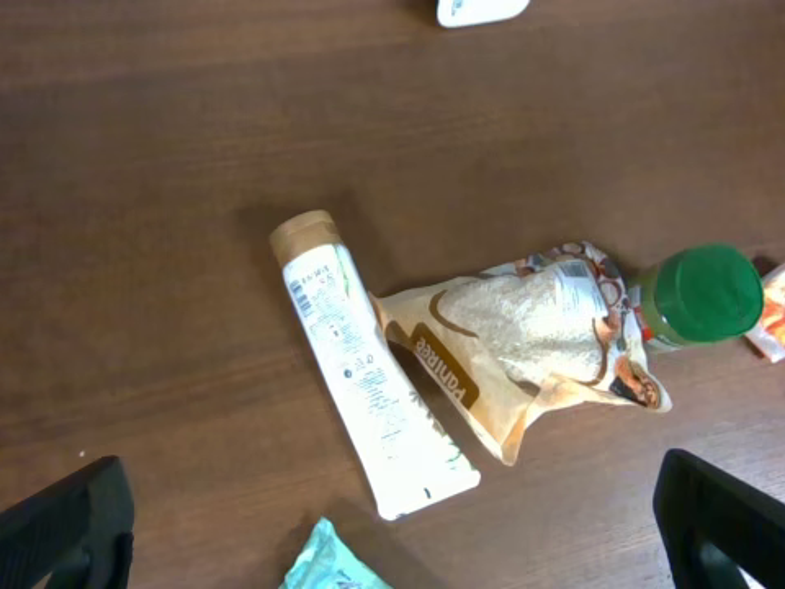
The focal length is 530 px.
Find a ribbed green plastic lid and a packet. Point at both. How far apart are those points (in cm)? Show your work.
Ribbed green plastic lid: at (710, 285), depth ≈ 35.4 cm
Packet: at (520, 334), depth ≈ 38.5 cm
Gap in the image plane ≈ 12.6 cm
Depth gap = 38.5 − 35.4 = 3.1 cm
Straight-line distance = √(gap in the image plane² + depth gap²) = √(12.6² + 3.1²) = 13.0 cm
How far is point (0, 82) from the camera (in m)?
0.404
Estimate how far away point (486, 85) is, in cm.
46.6
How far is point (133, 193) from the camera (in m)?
0.399
